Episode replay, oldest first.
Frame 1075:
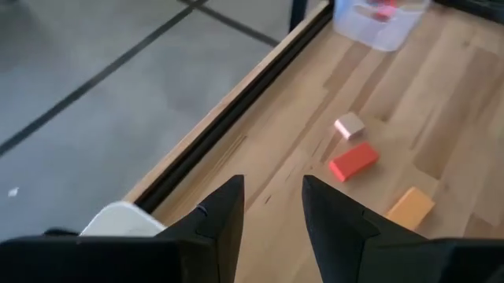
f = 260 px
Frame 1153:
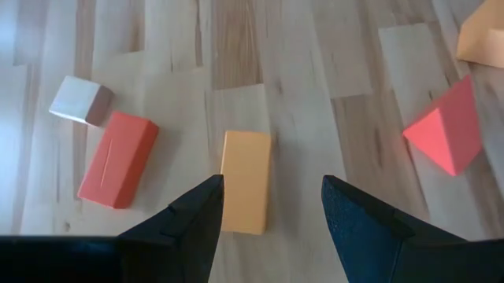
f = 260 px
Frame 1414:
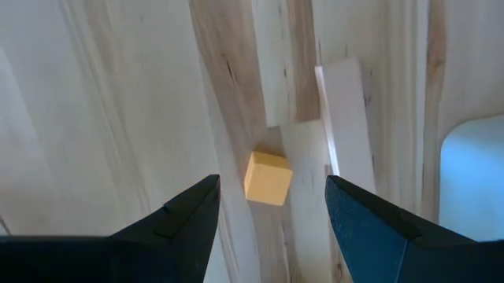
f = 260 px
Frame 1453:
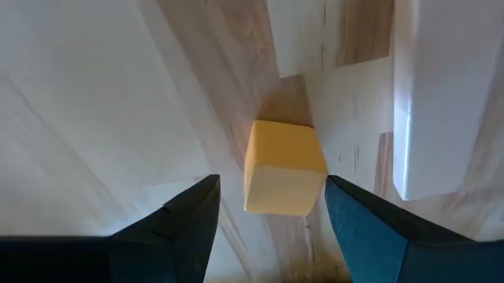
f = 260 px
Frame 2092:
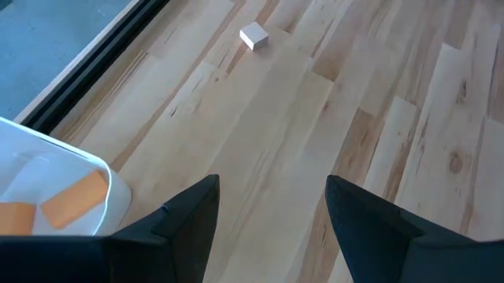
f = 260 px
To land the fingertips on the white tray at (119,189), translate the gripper 0.141 m left, 0.070 m down and 0.120 m forward.
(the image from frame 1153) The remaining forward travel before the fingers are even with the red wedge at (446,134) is 0.034 m.
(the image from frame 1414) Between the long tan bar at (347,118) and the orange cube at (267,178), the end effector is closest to the orange cube.
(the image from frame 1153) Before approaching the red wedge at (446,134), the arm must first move 0.094 m right and 0.014 m up.
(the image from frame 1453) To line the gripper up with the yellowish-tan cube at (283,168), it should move 0.002 m right and 0.012 m up.
